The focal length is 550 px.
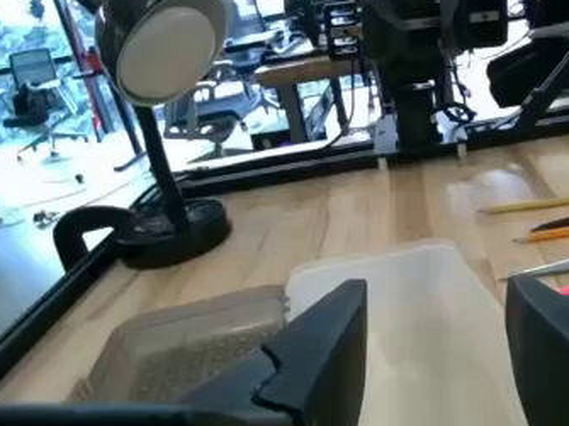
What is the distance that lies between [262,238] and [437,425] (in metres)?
0.349

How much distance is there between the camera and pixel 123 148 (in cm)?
457.8

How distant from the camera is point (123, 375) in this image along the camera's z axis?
41.7cm

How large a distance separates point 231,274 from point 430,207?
0.216 m

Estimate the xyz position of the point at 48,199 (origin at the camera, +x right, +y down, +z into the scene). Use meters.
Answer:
(-1.528, -0.091, 3.990)

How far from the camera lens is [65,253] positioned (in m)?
0.731

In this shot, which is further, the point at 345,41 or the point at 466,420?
the point at 345,41

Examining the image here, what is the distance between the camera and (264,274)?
536 mm

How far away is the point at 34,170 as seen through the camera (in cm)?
464.8

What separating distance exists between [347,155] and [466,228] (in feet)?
0.969

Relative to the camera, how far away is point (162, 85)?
0.541 m

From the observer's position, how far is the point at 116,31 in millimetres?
504

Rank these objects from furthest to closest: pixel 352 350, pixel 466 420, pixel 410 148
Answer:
pixel 410 148
pixel 466 420
pixel 352 350

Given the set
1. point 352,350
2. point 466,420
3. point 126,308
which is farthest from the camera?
point 126,308

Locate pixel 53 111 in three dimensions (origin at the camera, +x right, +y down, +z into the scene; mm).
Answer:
(-1747, -791, 4648)

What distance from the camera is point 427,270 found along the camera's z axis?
1.419 feet

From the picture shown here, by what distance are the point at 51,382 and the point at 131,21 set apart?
0.300 metres

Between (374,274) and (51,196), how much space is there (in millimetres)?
3919

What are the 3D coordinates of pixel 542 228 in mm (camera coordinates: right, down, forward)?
(232, 14, 463)

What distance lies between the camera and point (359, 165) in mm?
753

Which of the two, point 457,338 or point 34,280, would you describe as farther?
point 34,280

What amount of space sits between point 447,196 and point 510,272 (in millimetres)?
184

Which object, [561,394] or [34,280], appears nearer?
[561,394]
